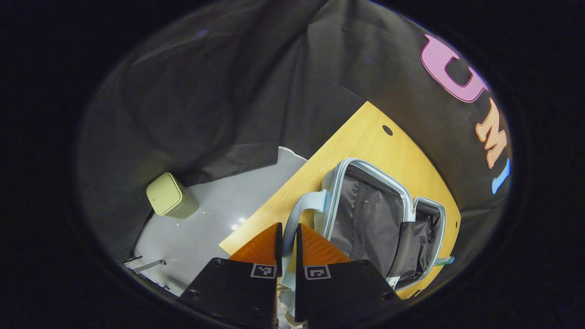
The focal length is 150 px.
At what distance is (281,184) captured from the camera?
3.285ft

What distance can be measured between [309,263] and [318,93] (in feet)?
2.42

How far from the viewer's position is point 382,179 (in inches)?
9.15

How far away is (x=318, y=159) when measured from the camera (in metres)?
0.31

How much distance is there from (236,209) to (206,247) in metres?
0.37

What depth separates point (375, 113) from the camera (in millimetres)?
495

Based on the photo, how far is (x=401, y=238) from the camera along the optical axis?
0.20 metres

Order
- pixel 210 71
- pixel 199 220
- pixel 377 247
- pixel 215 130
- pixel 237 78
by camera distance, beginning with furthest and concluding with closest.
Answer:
pixel 199 220 > pixel 215 130 > pixel 237 78 > pixel 210 71 > pixel 377 247

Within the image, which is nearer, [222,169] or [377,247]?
[377,247]

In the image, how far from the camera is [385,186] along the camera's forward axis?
0.24 m

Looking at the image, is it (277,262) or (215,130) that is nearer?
(277,262)

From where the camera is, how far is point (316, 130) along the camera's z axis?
0.82 metres

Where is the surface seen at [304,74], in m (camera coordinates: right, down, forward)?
(0.054, -0.496, 0.560)

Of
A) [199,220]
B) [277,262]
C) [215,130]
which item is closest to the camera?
[277,262]

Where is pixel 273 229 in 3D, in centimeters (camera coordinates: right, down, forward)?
(-1.8, 6.5, 12.4)

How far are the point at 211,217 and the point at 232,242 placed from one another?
75.3cm

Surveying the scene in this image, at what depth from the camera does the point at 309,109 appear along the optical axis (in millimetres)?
724

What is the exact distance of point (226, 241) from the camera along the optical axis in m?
0.18

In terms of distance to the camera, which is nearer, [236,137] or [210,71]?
[210,71]

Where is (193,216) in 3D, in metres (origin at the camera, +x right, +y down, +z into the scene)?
(-0.637, 0.361, 0.735)

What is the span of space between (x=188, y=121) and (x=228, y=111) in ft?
0.57

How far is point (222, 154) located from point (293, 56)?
65.3 centimetres

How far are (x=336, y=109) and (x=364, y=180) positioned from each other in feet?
1.81
